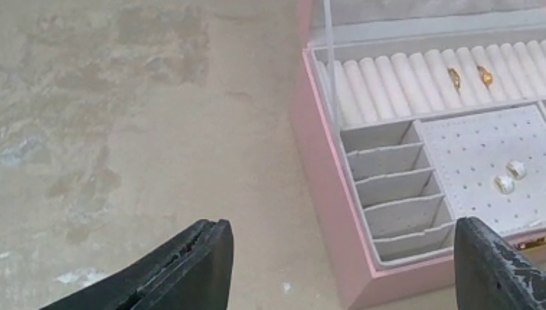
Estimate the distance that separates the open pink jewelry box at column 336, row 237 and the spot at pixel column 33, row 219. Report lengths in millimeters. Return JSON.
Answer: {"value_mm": 203}
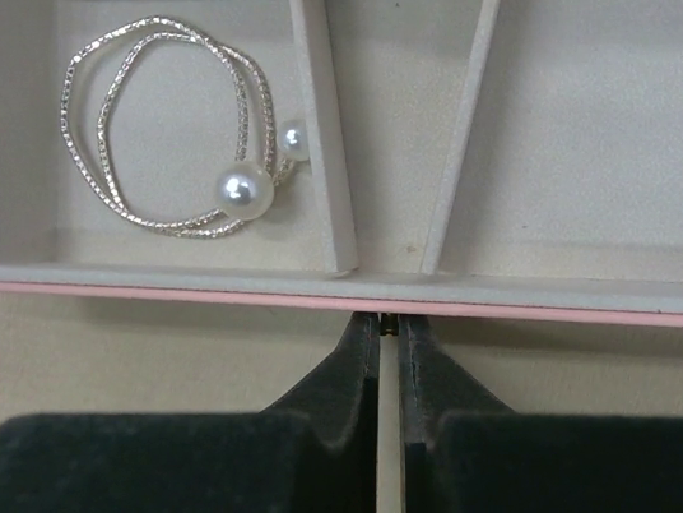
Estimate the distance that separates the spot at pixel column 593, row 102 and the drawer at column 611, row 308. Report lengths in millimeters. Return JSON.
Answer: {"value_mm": 57}
